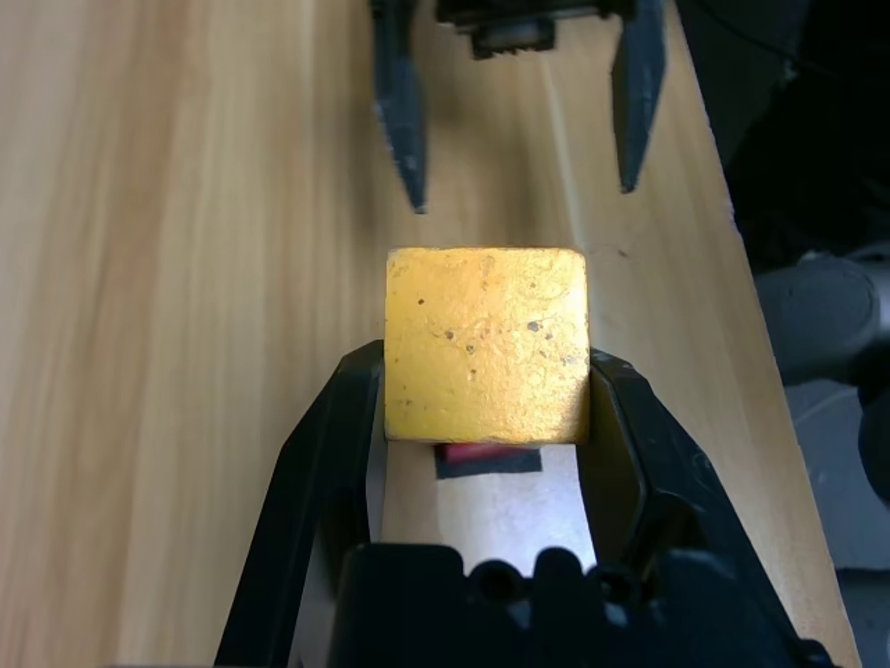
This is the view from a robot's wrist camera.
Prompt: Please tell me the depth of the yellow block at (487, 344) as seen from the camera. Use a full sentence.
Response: From where the picture was taken, the yellow block at (487, 344) is about 10.8 centimeters away.

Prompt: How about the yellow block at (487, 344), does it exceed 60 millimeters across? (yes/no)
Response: no

